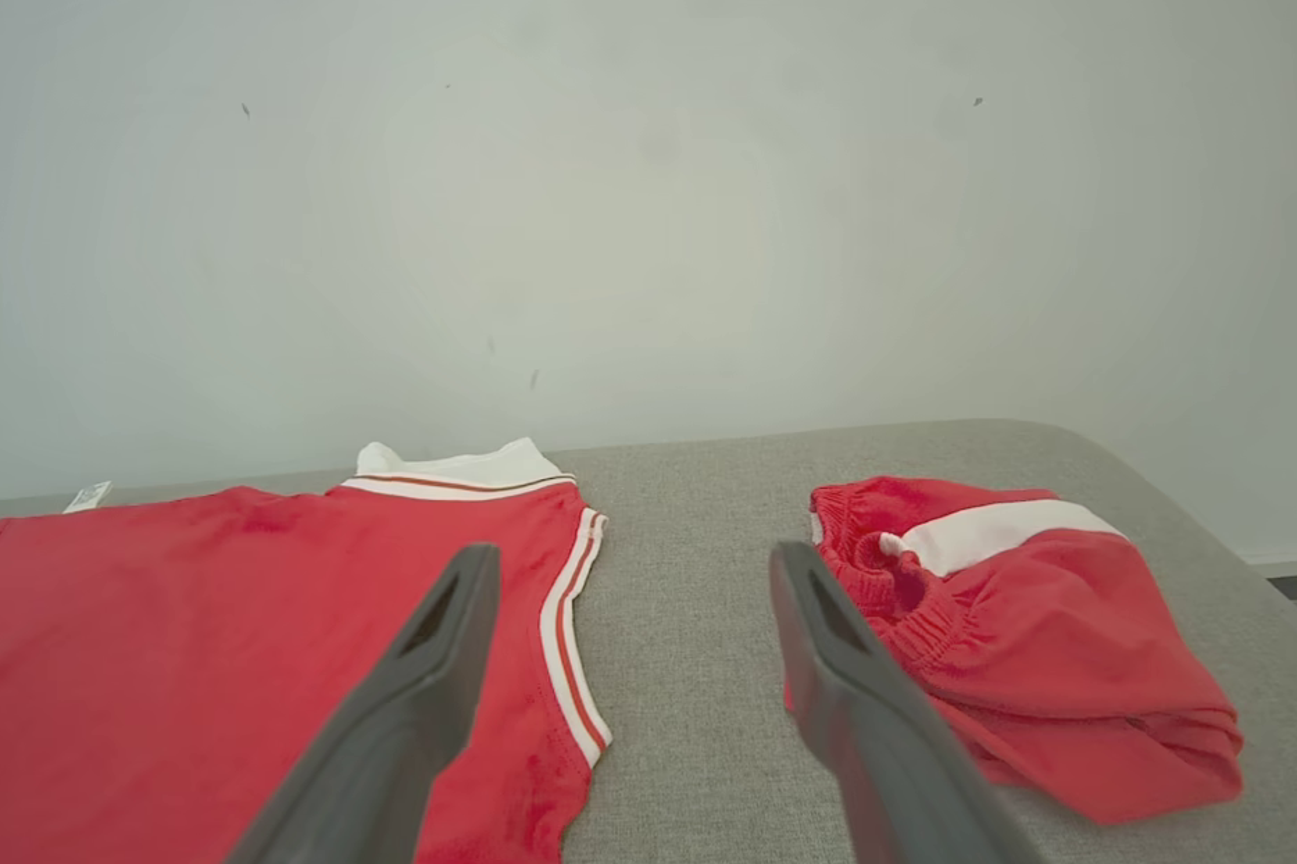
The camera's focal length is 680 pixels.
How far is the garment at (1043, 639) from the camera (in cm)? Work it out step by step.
Physical size ≈ 16.8 cm
Edges: (920, 480), (1176, 810)
Apparent size = √((1176 - 920)² + (810 - 480)²) = 418 px
Distance from the camera = focal length · physical size / apparent size = 680 · 16.8 / 418 = 27.3 cm
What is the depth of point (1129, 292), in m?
0.578
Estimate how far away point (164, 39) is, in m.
0.480
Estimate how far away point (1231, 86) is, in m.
0.494
